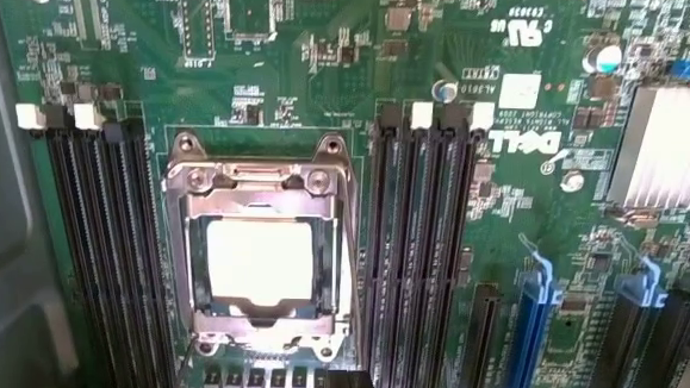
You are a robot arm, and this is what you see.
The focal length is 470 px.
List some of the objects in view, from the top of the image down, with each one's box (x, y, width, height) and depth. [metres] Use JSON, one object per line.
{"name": "black RAM slot", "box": [362, 129, 30, 242], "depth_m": 0.191}
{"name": "silver CPU processor", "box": [163, 131, 195, 231], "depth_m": 0.189}
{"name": "black RAM slot", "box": [368, 131, 30, 239], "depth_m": 0.200}

